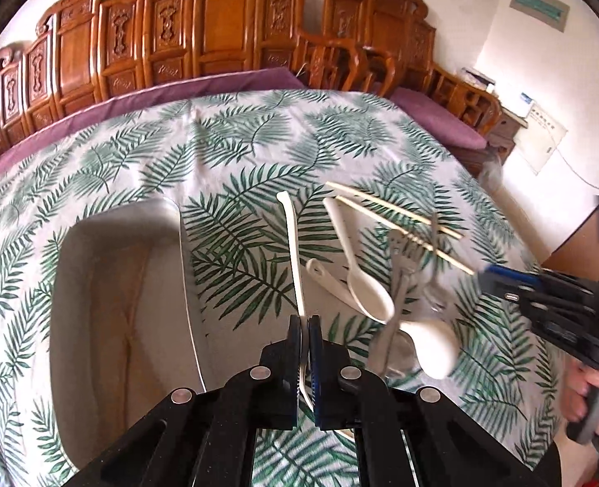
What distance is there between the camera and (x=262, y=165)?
1.042 feet

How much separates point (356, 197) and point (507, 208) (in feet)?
5.619

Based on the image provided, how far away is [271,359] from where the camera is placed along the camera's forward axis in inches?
3.47

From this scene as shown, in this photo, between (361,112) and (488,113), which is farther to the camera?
(488,113)

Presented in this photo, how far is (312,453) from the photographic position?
137mm

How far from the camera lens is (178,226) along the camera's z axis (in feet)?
0.696

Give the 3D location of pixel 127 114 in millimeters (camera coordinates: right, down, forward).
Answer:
(-363, -281, 397)

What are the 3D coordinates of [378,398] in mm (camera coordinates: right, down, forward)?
(24, 46, 63)

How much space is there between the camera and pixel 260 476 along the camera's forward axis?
12.1 cm

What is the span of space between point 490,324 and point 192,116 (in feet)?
1.798

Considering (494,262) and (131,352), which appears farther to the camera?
(494,262)

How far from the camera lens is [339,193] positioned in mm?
305

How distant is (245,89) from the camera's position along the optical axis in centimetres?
74.9

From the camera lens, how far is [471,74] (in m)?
1.093

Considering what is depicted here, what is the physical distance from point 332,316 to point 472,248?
9.08 inches

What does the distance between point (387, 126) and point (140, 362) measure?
0.553 meters

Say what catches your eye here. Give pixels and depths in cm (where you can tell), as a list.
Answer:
- slim white spoon [292,243]
- pale grey tray [111,293]: 18.6 cm
- table [231,153]: 32.9 cm

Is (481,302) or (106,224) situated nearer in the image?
(106,224)
